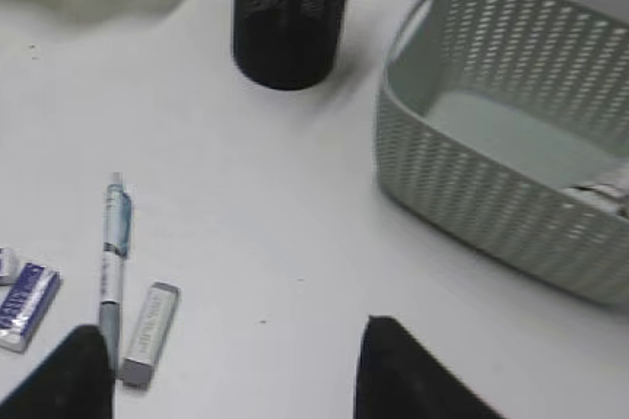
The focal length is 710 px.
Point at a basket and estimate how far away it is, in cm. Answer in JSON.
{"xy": [520, 92], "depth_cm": 48.5}
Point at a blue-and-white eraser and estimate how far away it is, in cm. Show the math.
Location: (29, 297)
Endpoints: (2, 346), (46, 267)
Apparent size = √((46 - 2)² + (346 - 267)²) = 90 px
Real size ≈ 4.8 cm
Depth = focal length × real size / apparent size = 710 × 4.8 / 90 = 37.9 cm
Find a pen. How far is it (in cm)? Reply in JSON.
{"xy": [117, 199], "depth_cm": 43.8}
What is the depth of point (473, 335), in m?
0.402
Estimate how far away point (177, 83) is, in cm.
49.6
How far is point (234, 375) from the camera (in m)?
0.381
